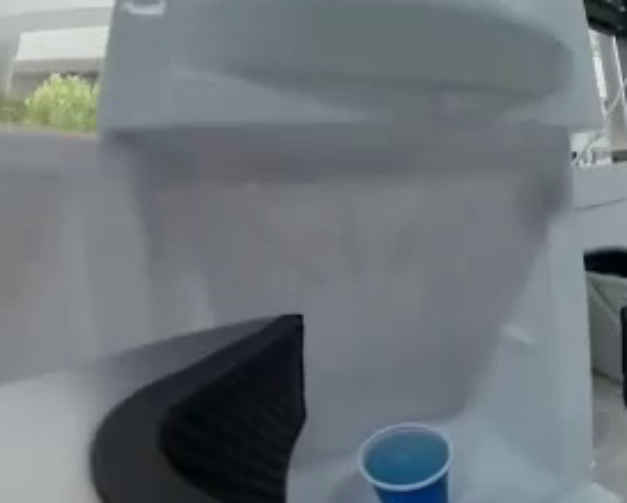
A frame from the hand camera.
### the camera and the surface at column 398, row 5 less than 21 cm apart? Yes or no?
Yes.

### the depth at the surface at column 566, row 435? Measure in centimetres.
Roughly 25.3 cm.

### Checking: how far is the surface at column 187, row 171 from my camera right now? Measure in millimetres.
Roughly 176 mm.

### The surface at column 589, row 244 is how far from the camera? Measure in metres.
Roughly 0.552 m.

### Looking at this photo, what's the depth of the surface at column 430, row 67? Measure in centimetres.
Roughly 13.8 cm.

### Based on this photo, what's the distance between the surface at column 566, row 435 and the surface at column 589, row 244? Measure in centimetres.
Roughly 47.4 cm.

